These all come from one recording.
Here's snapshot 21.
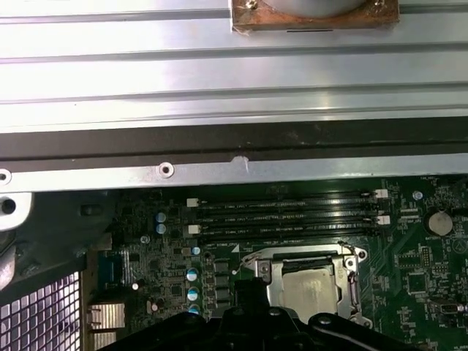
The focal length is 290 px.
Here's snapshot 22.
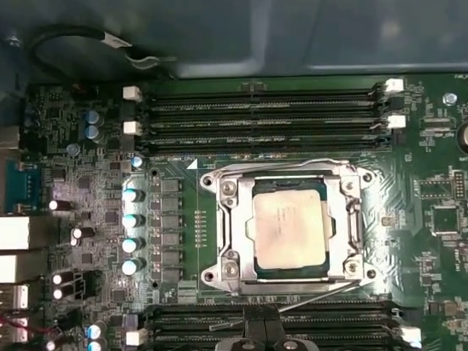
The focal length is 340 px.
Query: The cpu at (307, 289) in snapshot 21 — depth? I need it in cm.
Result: 22.5
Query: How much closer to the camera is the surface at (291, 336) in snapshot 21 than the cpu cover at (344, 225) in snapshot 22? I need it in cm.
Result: 9.3
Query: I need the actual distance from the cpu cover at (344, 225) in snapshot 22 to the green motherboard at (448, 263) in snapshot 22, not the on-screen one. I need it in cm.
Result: 6.6
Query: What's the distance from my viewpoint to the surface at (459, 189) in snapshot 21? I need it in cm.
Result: 24.4
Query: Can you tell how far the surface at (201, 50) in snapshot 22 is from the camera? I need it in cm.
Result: 18.5
